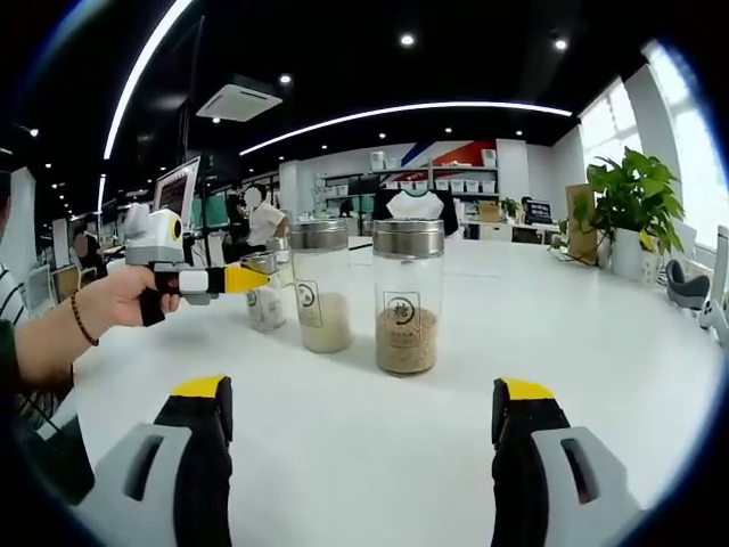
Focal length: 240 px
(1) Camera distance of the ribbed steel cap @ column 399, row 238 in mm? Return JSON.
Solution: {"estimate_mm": 156}
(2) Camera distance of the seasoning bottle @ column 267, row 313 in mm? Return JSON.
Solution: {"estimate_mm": 259}
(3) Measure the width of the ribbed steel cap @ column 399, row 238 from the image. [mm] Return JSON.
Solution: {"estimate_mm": 26}
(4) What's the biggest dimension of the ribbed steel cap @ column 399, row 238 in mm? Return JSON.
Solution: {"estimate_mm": 50}
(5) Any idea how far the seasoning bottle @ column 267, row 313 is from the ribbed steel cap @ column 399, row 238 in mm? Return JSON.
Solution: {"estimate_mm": 183}
